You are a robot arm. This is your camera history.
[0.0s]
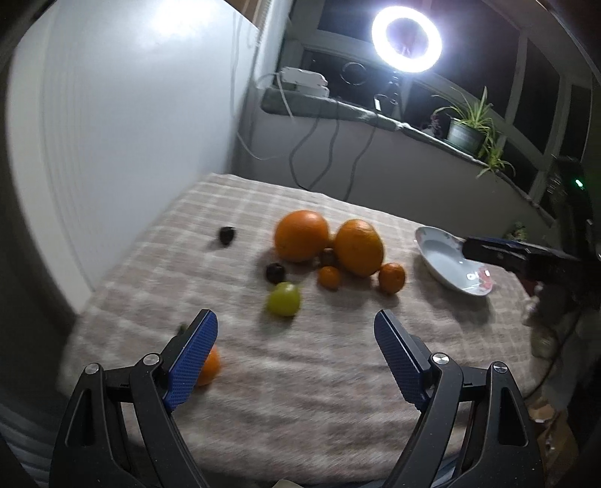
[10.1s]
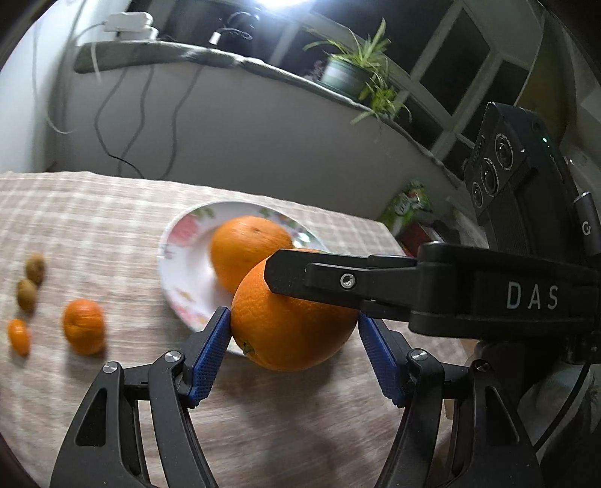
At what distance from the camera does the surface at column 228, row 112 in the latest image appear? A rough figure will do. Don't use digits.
Four hundred sixty-four millimetres.
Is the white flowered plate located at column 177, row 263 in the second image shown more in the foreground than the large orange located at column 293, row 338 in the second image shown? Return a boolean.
False
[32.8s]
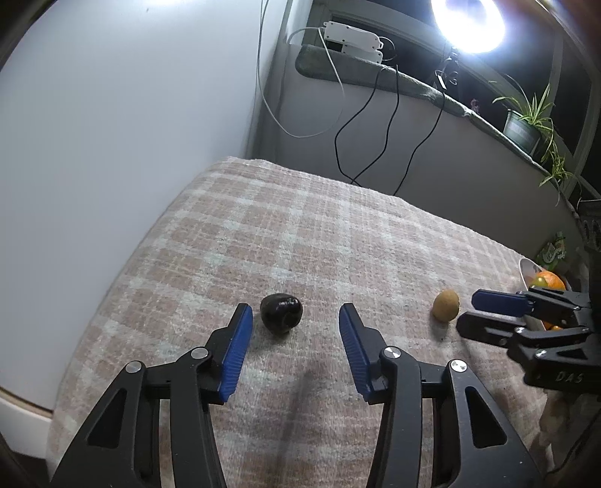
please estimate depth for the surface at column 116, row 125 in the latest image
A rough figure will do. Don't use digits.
One hundred seven millimetres.
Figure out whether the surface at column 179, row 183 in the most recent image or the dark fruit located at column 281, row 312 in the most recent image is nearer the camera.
The dark fruit located at column 281, row 312 in the most recent image.
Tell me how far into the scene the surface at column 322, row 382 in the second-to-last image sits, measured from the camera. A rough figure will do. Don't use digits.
One hundred seventy-eight millimetres.
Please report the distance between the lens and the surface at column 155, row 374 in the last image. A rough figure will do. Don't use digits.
Sixty-three millimetres.
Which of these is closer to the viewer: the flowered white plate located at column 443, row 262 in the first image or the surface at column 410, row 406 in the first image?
The surface at column 410, row 406 in the first image.
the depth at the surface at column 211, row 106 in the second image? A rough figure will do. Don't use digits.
Four hundred thirty-nine millimetres.
